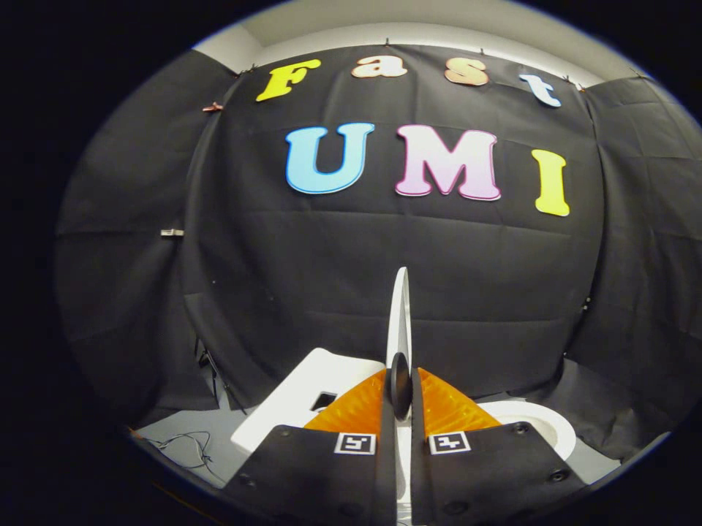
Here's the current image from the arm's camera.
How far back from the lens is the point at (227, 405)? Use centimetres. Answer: around 102.2 centimetres
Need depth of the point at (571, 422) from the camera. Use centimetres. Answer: around 45.8 centimetres
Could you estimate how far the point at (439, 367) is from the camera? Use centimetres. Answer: around 76.7 centimetres
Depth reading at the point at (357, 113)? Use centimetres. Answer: around 73.9 centimetres
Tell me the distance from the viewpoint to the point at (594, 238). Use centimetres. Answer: around 59.3 centimetres
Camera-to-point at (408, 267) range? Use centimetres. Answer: around 75.0 centimetres
